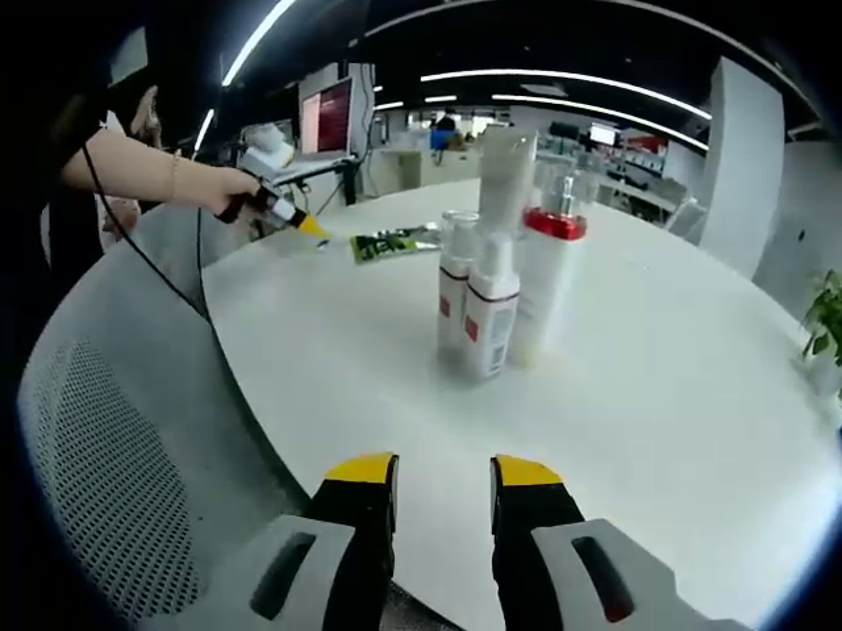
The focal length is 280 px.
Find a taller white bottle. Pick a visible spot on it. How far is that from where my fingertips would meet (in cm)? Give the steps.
Where the fingertips would meet: at (460, 441), depth ≈ 12.8 cm
Taller white bottle: at (492, 281), depth ≈ 16.3 cm
Forward = object depth - fingertip depth = 16.3 - 12.8 = 3.5 cm
Right of the fingertips ≈ 2.2 cm
Down from the fingertips ≈ -8.3 cm
Total distance = sqrt(forward^2 + right^2 + down^2) = sqrt(3.5^2 + 2.2^2 + (-8.3)^2) = 9.3 cm
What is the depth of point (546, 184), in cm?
15.5
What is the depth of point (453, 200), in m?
0.708
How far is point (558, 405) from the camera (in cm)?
20.4
